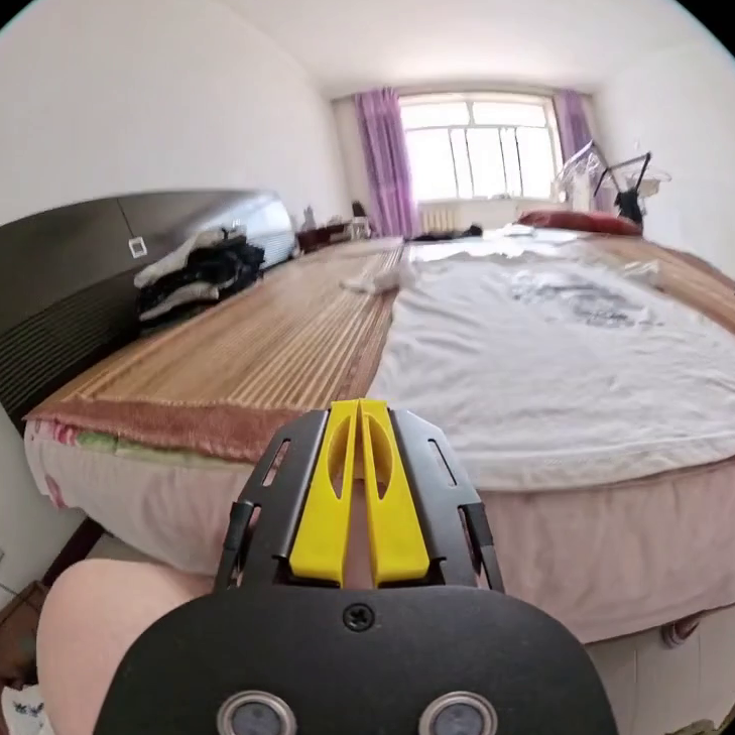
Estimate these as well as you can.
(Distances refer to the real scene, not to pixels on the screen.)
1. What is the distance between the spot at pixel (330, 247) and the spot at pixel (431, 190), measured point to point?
The 3D distance between the spot at pixel (330, 247) and the spot at pixel (431, 190) comes to 247cm.
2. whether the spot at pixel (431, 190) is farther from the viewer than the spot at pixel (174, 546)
Yep
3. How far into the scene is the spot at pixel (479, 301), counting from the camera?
Relative to the camera, the spot at pixel (479, 301) sits at a depth of 46cm.
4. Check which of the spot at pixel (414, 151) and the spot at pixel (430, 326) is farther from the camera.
Looking at the spot at pixel (414, 151) and the spot at pixel (430, 326), the one further back is the spot at pixel (414, 151).
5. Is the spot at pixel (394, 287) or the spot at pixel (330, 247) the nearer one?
Between the spot at pixel (394, 287) and the spot at pixel (330, 247), the one closer to the camera is the spot at pixel (394, 287).
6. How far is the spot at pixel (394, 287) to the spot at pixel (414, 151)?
As the crow flies, the spot at pixel (394, 287) to the spot at pixel (414, 151) is 408cm.
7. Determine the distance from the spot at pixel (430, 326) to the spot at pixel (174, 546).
In the real scene, the spot at pixel (430, 326) and the spot at pixel (174, 546) are separated by 41cm, point to point.
